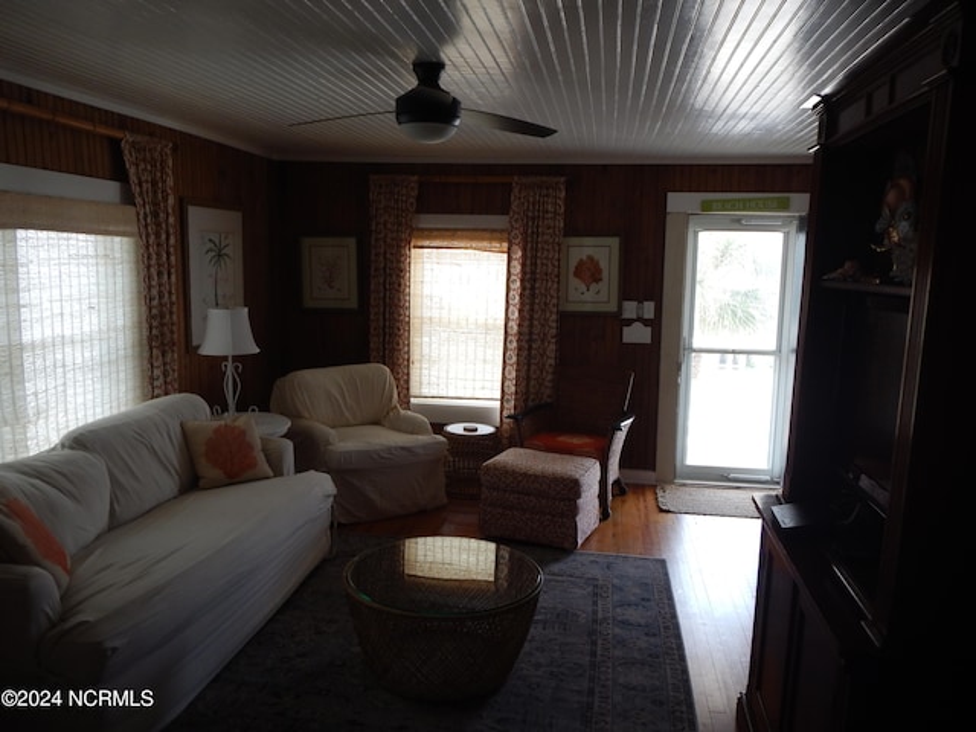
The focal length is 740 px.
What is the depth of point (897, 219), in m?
2.010
